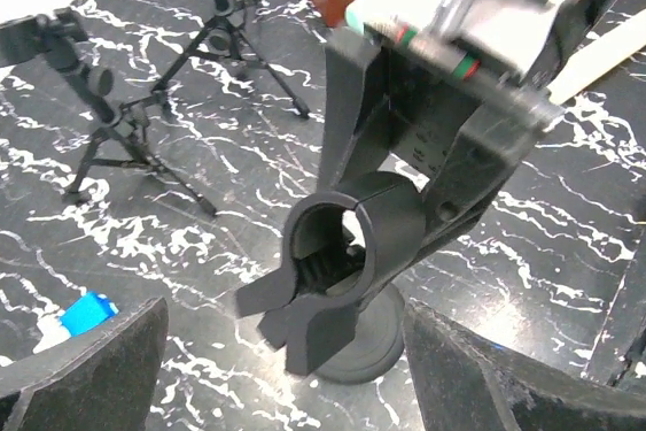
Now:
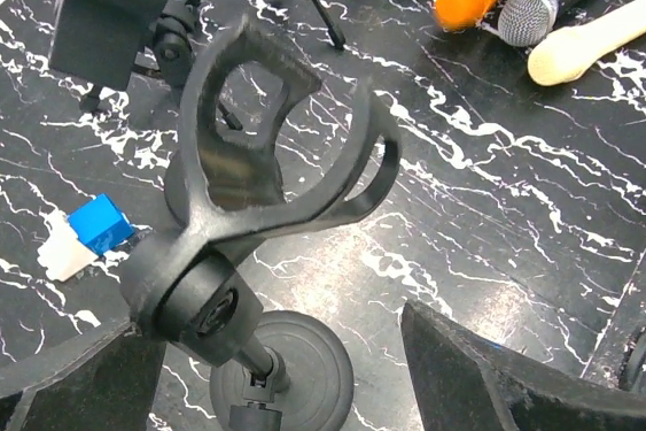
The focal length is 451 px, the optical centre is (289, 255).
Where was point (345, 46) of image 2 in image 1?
[310, 114]
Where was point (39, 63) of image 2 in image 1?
[22, 159]
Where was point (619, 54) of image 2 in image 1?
[578, 97]
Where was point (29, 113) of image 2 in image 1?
[16, 209]
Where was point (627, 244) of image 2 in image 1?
[596, 294]
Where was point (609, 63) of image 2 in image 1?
[569, 108]
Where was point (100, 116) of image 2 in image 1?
[82, 207]
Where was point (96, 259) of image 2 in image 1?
hidden
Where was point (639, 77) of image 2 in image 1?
[600, 120]
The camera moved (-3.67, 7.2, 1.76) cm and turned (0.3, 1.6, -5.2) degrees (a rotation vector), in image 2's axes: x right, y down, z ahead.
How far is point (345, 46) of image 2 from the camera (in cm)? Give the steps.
Same point in image 1: (310, 114)
Lens distortion: small
With the camera's turn undone = (310, 114) rotated by (-0.3, -1.6, 5.2) degrees = (310, 119)
Parallax in y = 119 - 46 = 73 px
Pixels from centre = 119 - 255 = -136 px
Depth = (focal length * move down - pixels from centre * move ahead) / parallax = (451 * 7.2 - (-136) * 1.76) / 73 = (3247.2 - (-239.36)) / 73 = 3486.56 / 73 = 47.8 cm
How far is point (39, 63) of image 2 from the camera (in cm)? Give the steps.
Same point in image 1: (22, 159)
Lens distortion: small
With the camera's turn undone = (22, 159) rotated by (-0.3, -1.6, 5.2) degrees = (15, 135)
Parallax in y = 135 - 63 = 72 px
Pixels from centre = 135 - 255 = -120 px
Depth = (focal length * move down - pixels from centre * move ahead) / parallax = (451 * 7.2 - (-120) * 1.76) / 72 = (3247.2 - (-211.2)) / 72 = 3458.4 / 72 = 48.0 cm
